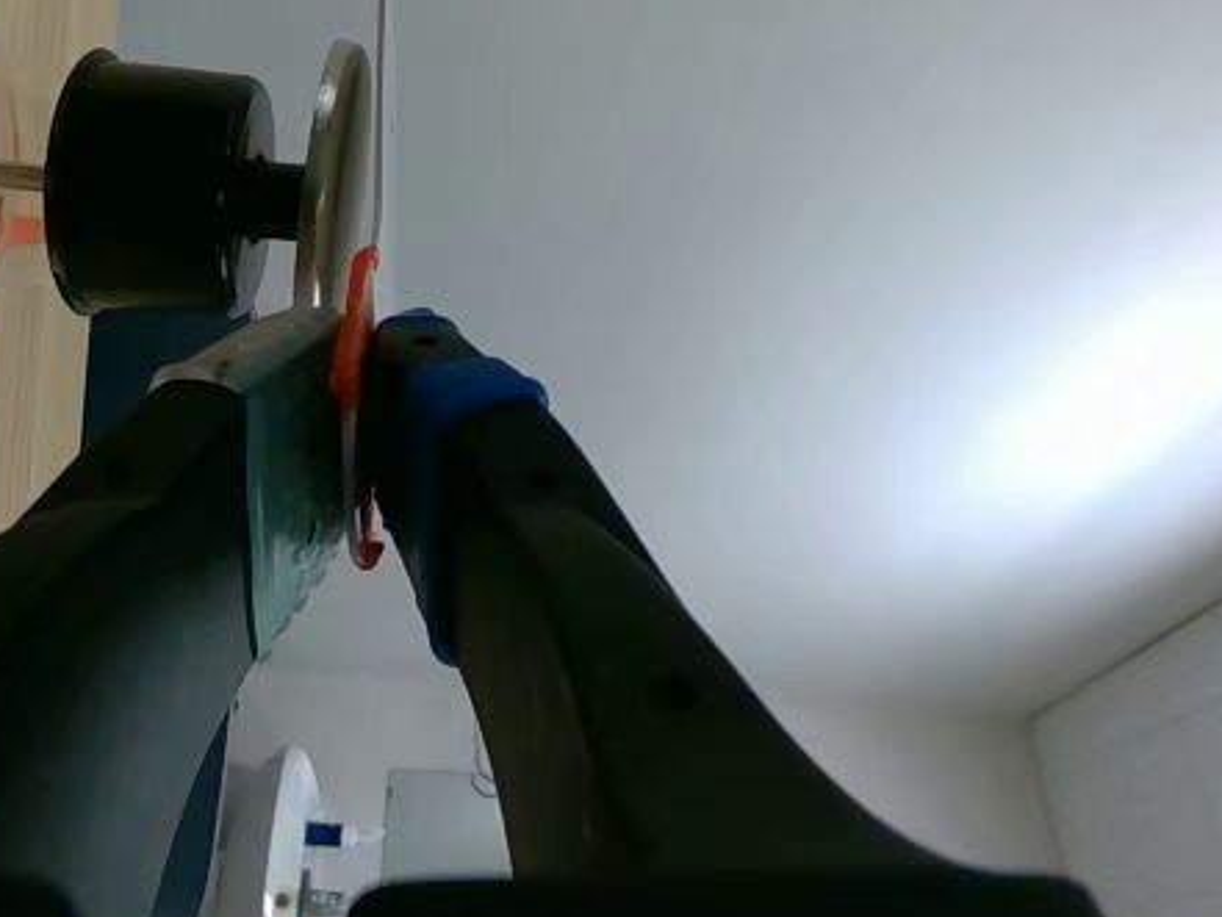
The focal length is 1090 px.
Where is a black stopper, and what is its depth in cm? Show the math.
Location: (167, 195)
Opposite edges: (173, 70), (173, 308)
Size in the image = 308 - 70 = 238 px
Physical size ≈ 3.4 cm
Distance = focal length × physical size / size in the image = 1090 × 3.4 / 238 = 15.6 cm
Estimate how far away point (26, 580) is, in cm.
7.4
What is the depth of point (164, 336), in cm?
61.6
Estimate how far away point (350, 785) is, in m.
2.67
